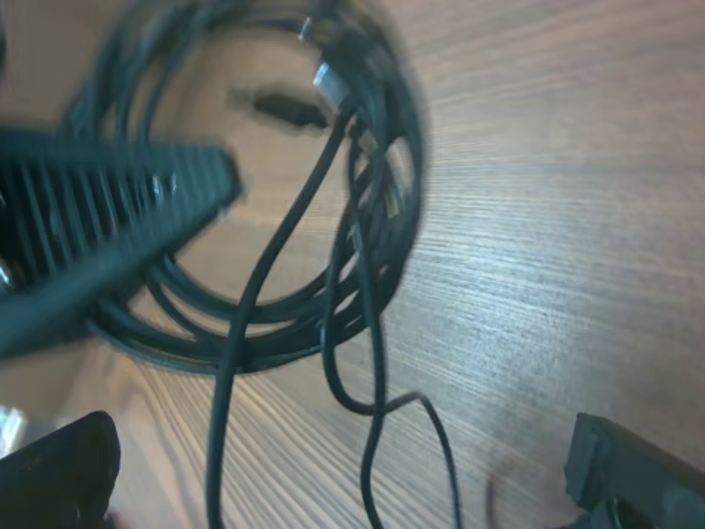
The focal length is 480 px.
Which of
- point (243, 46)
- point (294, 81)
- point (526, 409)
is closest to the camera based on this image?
point (526, 409)

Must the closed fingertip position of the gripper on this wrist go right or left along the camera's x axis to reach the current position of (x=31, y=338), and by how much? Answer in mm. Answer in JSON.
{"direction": "left", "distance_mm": 83}

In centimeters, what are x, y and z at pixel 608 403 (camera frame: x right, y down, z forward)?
(10.2, 5.5, 18.8)

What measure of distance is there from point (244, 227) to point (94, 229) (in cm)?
37.9

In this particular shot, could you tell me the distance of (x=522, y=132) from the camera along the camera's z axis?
0.264 meters

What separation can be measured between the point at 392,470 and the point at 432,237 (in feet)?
0.443

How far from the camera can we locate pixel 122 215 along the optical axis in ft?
0.410

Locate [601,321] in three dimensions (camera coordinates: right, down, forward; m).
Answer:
(0.105, 0.024, 0.201)

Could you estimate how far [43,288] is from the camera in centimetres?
12.1

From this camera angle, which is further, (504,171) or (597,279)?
(504,171)

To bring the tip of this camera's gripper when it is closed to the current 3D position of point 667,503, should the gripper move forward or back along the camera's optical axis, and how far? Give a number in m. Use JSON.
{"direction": "back", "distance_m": 0.026}

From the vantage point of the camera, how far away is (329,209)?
1.264 feet

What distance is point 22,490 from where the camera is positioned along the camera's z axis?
66 millimetres

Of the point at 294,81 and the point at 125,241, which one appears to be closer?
the point at 125,241

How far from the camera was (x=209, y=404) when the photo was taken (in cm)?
43.4

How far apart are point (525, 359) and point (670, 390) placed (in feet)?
0.195

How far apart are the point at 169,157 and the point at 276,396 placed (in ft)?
0.869

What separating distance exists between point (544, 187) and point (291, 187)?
25.9cm

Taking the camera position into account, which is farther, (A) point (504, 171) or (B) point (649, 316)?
(A) point (504, 171)

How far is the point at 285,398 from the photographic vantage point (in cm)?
35.0

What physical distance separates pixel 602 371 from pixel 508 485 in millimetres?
64

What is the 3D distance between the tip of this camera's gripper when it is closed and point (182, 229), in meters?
0.071

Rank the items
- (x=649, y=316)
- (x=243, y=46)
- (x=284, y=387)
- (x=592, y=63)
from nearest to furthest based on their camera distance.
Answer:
(x=649, y=316) < (x=592, y=63) < (x=284, y=387) < (x=243, y=46)

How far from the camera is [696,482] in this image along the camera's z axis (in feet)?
0.215

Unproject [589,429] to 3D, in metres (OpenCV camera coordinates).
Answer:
(0.044, 0.031, 0.089)

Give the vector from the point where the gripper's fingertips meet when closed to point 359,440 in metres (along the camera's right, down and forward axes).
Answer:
(0.005, 0.070, 0.188)

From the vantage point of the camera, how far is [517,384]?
0.719 feet
